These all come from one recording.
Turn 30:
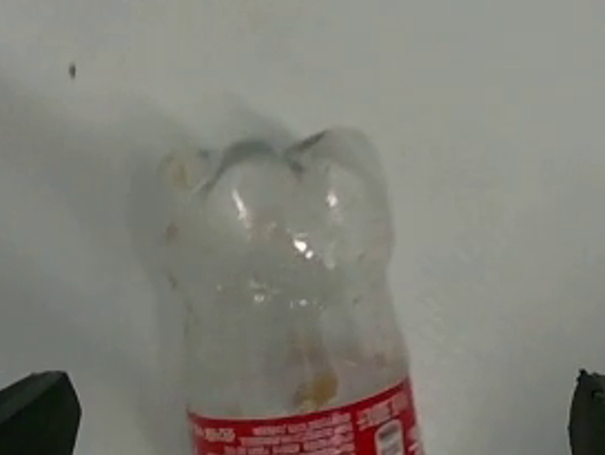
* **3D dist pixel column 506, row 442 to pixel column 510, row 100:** 11 cm
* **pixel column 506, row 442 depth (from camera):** 27 cm
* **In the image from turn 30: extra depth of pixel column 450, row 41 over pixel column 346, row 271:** 7 cm
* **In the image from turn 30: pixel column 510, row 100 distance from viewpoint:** 29 cm
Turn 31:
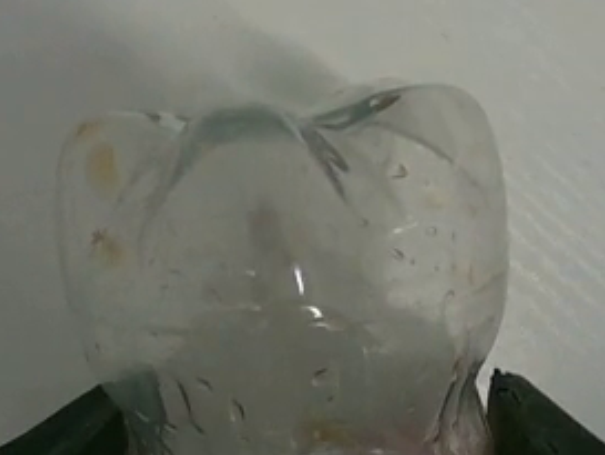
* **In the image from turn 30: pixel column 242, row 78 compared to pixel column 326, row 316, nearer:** pixel column 326, row 316
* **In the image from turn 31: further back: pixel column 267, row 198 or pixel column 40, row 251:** pixel column 40, row 251
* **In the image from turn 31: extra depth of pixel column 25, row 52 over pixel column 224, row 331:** 3 cm
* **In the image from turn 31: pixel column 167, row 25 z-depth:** 15 cm
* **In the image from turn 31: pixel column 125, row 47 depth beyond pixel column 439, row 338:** 3 cm
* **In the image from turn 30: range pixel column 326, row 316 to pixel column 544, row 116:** 12 cm
